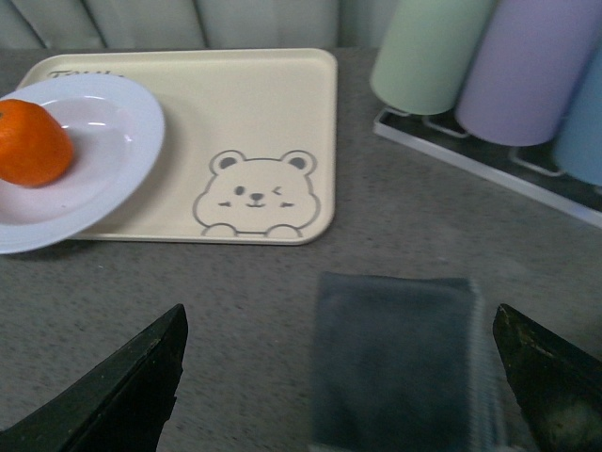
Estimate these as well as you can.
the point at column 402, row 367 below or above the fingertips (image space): below
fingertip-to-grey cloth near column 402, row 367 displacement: right by 6.0 centimeters, down by 13.7 centimeters, forward by 9.6 centimeters
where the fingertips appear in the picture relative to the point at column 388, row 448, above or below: above
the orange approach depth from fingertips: 24.8 centimeters
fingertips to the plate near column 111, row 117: 41.1 centimeters
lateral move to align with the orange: left by 24.6 centimeters
